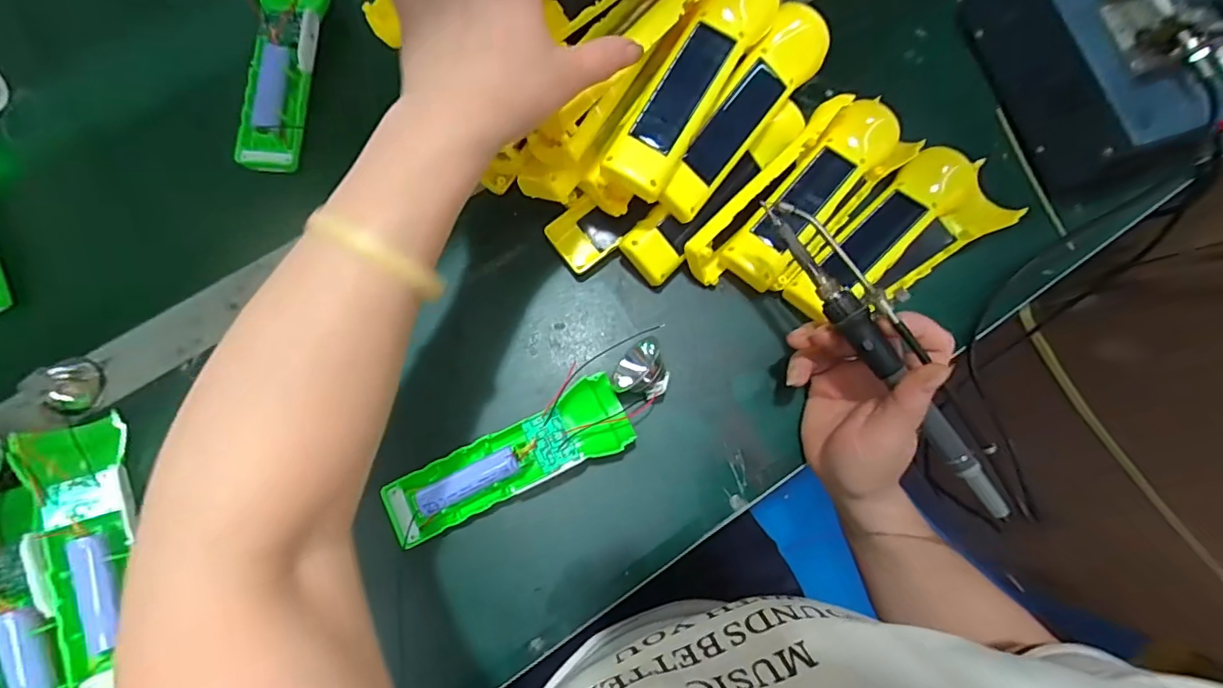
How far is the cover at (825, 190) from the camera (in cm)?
38.7
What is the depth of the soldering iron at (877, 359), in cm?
29.3
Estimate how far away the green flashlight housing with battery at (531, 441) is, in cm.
34.7
